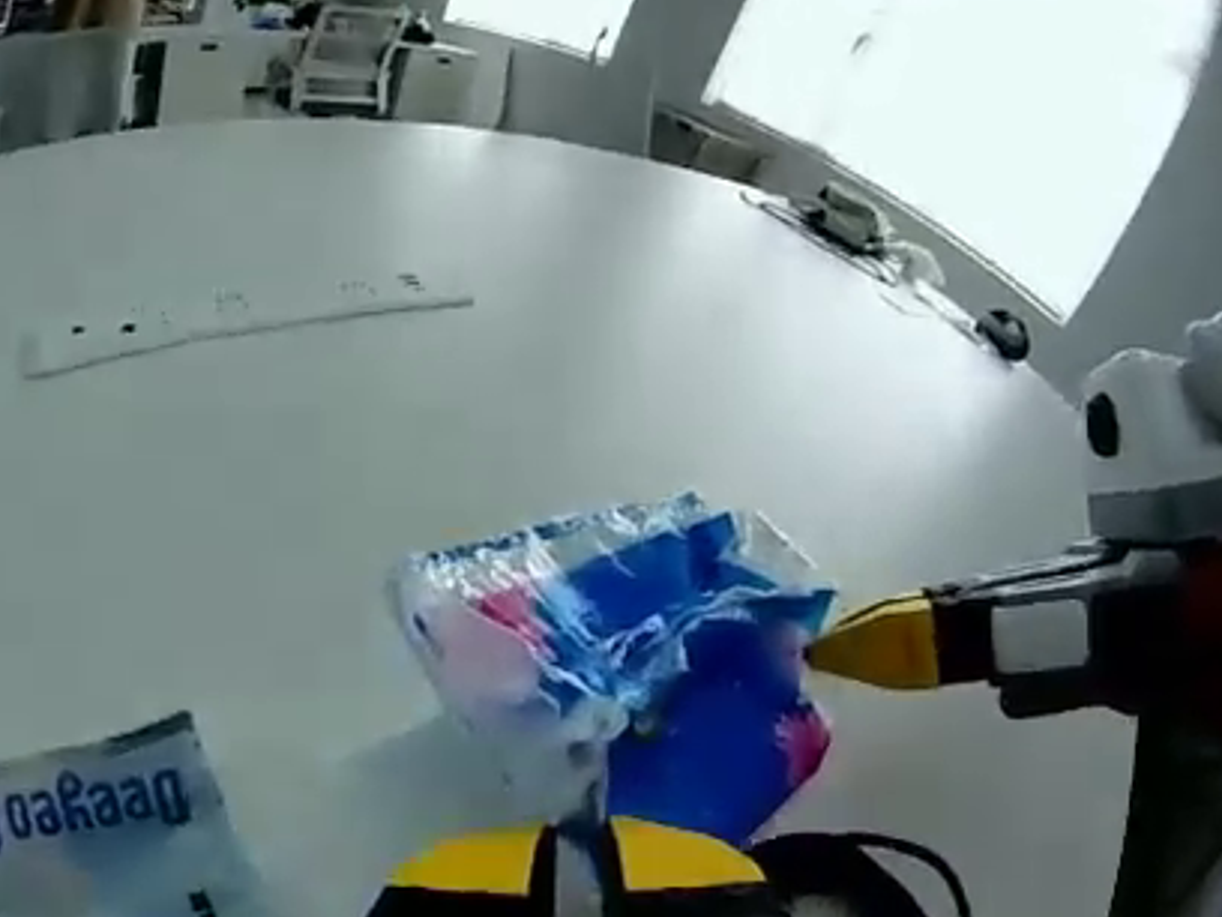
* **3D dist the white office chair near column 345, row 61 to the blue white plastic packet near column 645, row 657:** 328.2 centimetres
